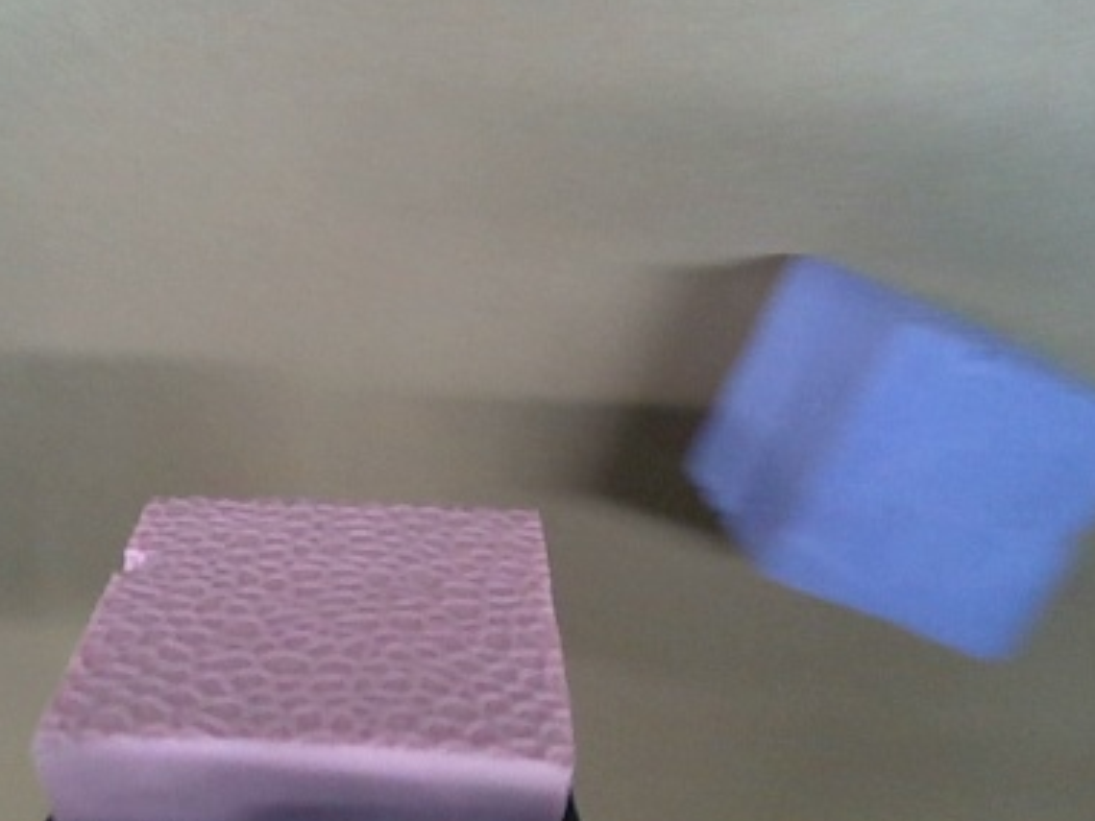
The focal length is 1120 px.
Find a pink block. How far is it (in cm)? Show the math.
Position in the image: (306, 736)
Edge pixels: (50, 797), (566, 797)
Apparent size = 566 - 50 = 516 px
Real size: about 5.8 cm
Distance from the camera = focal length * real size / apparent size = 1120 * 5.8 / 516 = 12.6 cm
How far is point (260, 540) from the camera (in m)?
0.157
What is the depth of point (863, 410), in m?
0.220
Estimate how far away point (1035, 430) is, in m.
0.221
